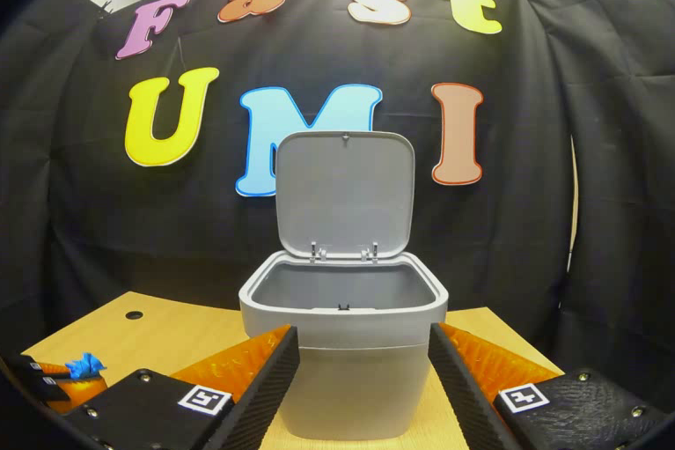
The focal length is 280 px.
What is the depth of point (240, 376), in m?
0.086
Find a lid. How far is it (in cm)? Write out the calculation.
Position in the image: (343, 169)
Edges: (275, 195), (413, 195)
Size in the image = 413 - 275 = 138 px
True size ≈ 19.5 cm
Depth = focal length × true size / size in the image = 280 × 19.5 / 138 = 39.6 cm
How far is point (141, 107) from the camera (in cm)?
56.0
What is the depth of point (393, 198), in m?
0.397
